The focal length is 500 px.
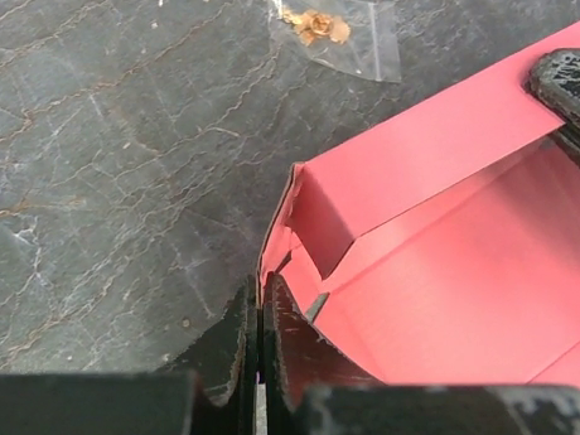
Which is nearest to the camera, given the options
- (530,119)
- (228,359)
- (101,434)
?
(101,434)

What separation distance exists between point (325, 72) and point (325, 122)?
0.079ft

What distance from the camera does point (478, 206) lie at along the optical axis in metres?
0.219

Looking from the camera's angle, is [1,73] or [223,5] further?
[223,5]

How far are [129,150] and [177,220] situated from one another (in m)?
0.033

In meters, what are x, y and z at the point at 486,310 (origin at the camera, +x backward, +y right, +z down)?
(-0.213, 0.084, 0.040)

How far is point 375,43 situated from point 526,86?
10.9cm

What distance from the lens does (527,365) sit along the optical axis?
0.213 metres

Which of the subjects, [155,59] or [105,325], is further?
[155,59]

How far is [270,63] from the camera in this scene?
0.215 meters

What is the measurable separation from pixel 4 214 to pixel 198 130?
0.261 feet

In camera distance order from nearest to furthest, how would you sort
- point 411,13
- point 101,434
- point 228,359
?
1. point 101,434
2. point 228,359
3. point 411,13

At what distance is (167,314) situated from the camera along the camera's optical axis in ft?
0.604

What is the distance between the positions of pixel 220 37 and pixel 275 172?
63 millimetres

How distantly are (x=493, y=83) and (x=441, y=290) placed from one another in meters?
0.103

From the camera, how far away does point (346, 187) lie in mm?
121

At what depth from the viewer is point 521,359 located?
213 mm

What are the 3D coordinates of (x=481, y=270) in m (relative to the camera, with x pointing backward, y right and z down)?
(-0.215, 0.082, 0.023)

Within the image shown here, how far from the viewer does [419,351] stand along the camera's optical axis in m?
0.205

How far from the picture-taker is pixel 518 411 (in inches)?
1.31

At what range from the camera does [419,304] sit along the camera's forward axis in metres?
0.207

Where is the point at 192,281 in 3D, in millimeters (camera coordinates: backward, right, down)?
(-189, -38, 25)

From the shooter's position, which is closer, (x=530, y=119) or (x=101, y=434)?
(x=101, y=434)
